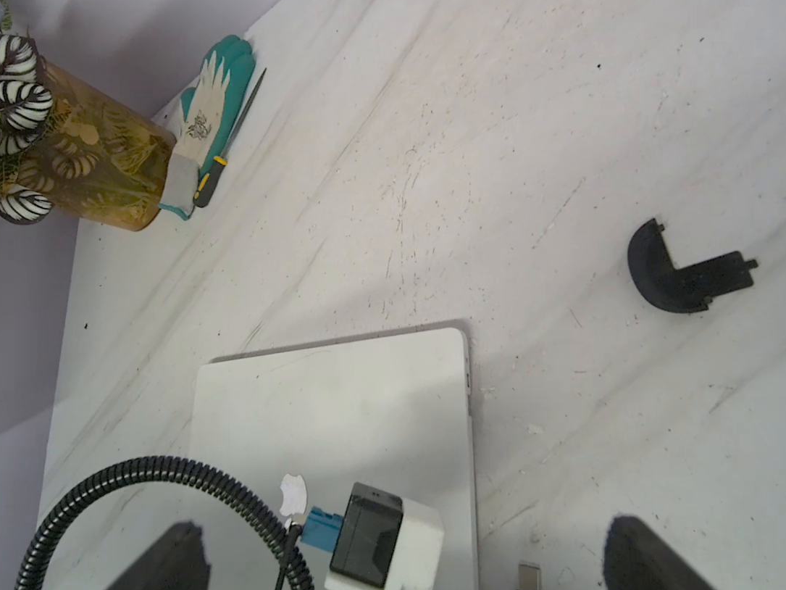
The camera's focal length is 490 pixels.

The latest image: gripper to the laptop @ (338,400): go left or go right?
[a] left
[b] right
a
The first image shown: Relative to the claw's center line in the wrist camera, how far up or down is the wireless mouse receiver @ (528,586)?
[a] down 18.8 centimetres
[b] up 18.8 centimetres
a
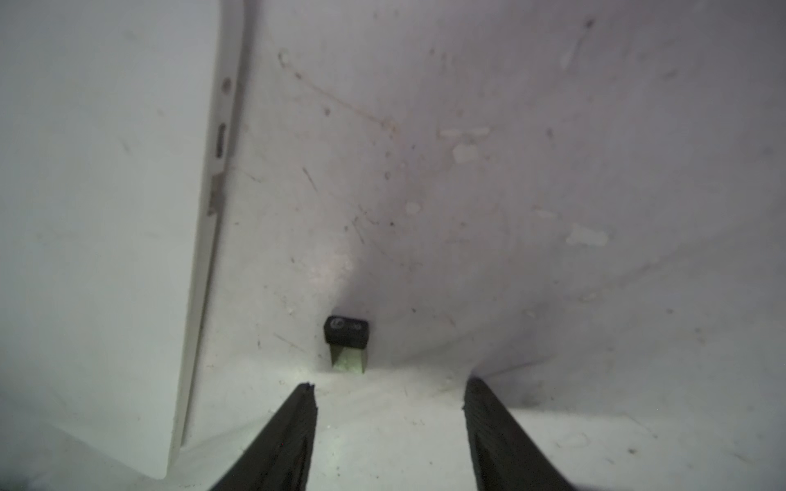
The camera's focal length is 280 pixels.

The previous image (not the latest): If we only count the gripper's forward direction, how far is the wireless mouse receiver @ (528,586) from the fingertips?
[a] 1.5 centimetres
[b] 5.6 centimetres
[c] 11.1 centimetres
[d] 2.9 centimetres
c
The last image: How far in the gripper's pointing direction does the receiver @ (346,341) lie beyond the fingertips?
0.5 centimetres
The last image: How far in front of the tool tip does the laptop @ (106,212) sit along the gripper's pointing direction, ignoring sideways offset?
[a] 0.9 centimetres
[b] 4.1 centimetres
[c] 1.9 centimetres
a
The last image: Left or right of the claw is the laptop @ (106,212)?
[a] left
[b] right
a
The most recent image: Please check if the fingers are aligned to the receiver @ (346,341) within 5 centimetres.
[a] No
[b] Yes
b
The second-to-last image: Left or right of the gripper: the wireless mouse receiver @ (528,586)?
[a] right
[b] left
a
